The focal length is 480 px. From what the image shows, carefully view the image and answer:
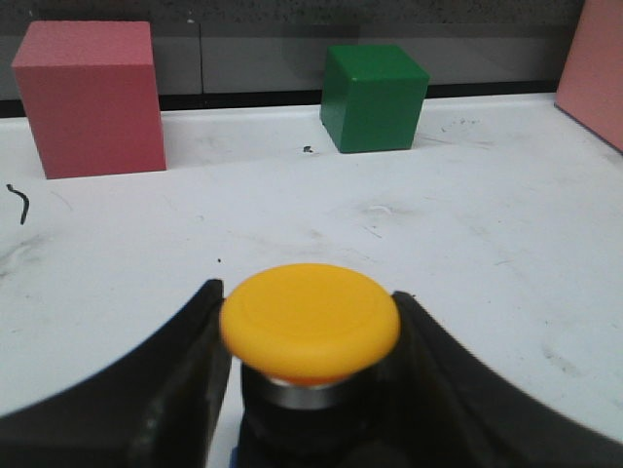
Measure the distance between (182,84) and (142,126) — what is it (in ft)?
0.263

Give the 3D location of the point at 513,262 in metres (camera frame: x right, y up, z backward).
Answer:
(0.097, -0.024, -0.231)

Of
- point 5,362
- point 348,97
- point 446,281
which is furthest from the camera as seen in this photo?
point 348,97

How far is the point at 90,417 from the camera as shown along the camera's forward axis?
0.205ft

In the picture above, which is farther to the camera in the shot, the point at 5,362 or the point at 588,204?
the point at 588,204

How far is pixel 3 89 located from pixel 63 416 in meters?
0.288

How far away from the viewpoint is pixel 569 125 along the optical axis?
0.350 m

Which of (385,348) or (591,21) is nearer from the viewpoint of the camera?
(385,348)

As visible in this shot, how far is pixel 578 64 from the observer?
0.340m

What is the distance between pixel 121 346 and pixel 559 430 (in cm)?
15.0

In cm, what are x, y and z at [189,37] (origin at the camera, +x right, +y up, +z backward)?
(-7.4, 10.6, -29.1)

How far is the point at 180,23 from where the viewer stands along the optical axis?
283 millimetres

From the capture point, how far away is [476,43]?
13.66 inches

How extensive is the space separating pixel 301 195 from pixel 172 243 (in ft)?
0.241

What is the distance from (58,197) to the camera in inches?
9.33

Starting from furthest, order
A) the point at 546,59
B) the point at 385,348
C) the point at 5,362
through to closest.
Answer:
1. the point at 546,59
2. the point at 5,362
3. the point at 385,348

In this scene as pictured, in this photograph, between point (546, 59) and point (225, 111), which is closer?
point (225, 111)

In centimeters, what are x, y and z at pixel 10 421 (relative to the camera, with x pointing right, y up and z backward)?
(-3.9, -2.7, -6.1)

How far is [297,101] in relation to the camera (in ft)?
1.120

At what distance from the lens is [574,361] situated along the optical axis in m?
0.189

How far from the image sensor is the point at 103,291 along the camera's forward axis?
0.194 m

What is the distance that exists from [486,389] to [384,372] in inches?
1.33

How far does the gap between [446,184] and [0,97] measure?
271 mm
